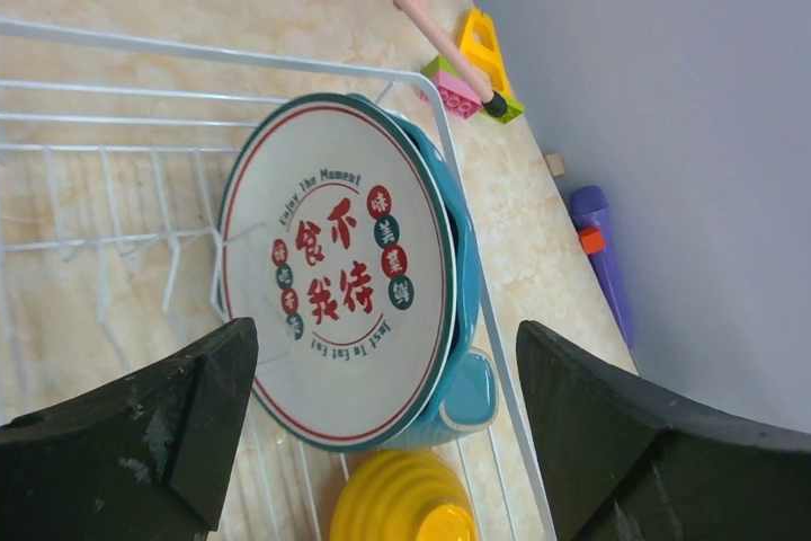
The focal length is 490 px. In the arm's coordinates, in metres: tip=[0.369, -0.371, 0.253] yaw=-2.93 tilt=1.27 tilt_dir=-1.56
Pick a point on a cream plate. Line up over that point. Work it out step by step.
Cream plate: at (333, 222)
Going straight down, the gripper lands at: (199, 393)
Error right in the image ≈ 0.037 m
Error up in the image ≈ 0.090 m
Image right, in the arm's axes = (cos(yaw), sin(yaw)) = (cos(-2.93), sin(-2.93)) = (-0.978, -0.210)
Image up, in the arm's axes = (-sin(yaw), cos(yaw)) = (0.210, -0.978)
Move = error right × image right + error up × image up = 0.037 × (-0.978, -0.210) + 0.090 × (0.210, -0.978) = (-0.017, -0.096) m
New position = tip + move = (0.369, -0.371) + (-0.017, -0.096) = (0.352, -0.467) m
Distance to move = √((-0.017)² + (-0.096)²) = 0.097 m
Lined up already (within 0.02 m)? 0.097 ≥ 0.02, so no
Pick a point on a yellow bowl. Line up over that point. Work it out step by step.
Yellow bowl: at (403, 500)
Going straight down, the gripper lands at: (199, 393)
Error right in the image ≈ 0.129 m
Error up in the image ≈ -0.069 m
Image right, in the arm's axes = (cos(yaw), sin(yaw)) = (cos(-2.93), sin(-2.93)) = (-0.978, -0.210)
Image up, in the arm's axes = (-sin(yaw), cos(yaw)) = (0.210, -0.978)
Move = error right × image right + error up × image up = 0.129 × (-0.978, -0.210) + (-0.069) × (0.210, -0.978) = (-0.141, 0.040) m
New position = tip + move = (0.369, -0.371) + (-0.141, 0.040) = (0.228, -0.331) m
Distance to move = √((-0.141)² + 0.040²) = 0.147 m
Lined up already (within 0.02 m)? 0.147 ≥ 0.02, so no
